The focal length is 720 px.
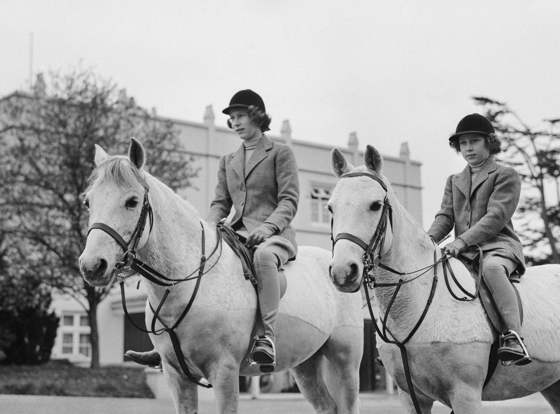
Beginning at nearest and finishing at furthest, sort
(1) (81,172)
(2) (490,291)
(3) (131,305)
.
(2) (490,291) < (1) (81,172) < (3) (131,305)

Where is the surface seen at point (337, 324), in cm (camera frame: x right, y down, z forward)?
(55, 112, 687)

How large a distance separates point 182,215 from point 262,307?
0.98 meters

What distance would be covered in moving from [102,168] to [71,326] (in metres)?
32.1

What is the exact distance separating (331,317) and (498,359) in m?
2.00

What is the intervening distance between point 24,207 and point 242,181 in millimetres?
21361

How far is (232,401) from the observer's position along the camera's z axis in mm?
5400

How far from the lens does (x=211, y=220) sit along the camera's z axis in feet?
21.9

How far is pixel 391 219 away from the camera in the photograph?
4.93 m

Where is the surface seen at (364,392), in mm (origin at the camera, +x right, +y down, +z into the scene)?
(3996, 8785, 34254)

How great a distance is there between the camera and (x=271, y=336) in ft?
18.9

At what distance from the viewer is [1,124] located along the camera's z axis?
3404cm

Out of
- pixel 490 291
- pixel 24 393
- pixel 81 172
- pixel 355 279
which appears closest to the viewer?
pixel 355 279

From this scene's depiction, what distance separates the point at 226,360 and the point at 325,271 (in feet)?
6.23

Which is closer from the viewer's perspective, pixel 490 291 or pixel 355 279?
pixel 355 279

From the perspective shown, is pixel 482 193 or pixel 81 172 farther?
pixel 81 172

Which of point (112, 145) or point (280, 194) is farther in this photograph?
point (112, 145)

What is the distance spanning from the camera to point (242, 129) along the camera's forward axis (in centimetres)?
677

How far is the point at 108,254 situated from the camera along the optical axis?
4.79 m

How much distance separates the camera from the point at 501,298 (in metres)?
5.16

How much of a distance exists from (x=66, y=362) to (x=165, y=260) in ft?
86.3

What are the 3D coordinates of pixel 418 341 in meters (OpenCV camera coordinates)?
(0.96, 0.93, 5.00)

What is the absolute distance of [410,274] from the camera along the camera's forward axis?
5.10 meters
